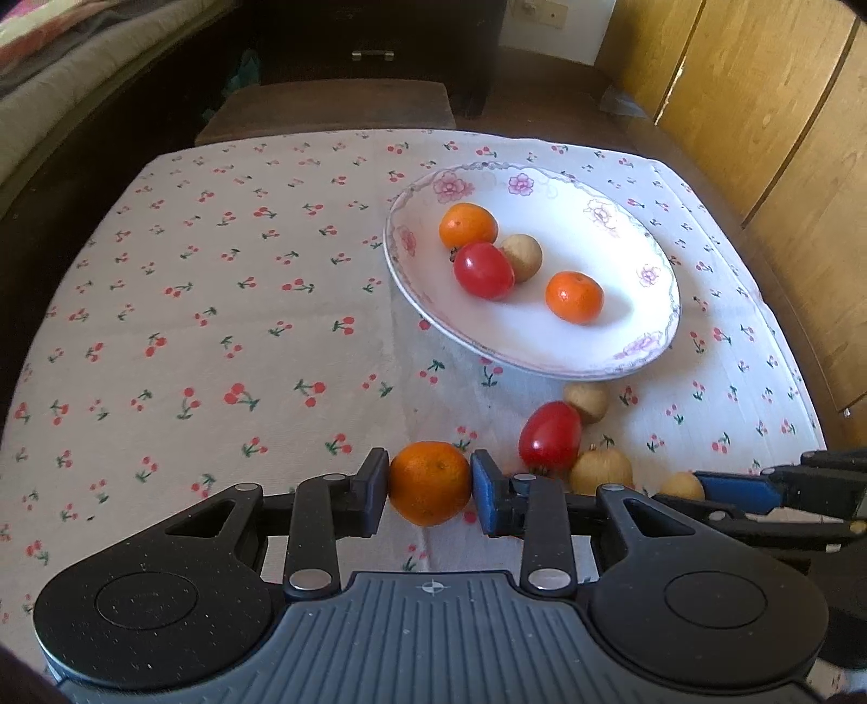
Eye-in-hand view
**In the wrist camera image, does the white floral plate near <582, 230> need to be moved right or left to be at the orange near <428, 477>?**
left

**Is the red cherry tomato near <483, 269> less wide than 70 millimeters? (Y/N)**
Y

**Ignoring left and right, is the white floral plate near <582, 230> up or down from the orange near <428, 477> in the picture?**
up

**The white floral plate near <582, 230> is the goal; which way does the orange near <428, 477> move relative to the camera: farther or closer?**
farther

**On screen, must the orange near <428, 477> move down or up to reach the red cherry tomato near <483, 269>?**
up

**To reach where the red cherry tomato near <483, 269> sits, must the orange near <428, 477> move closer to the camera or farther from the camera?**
farther

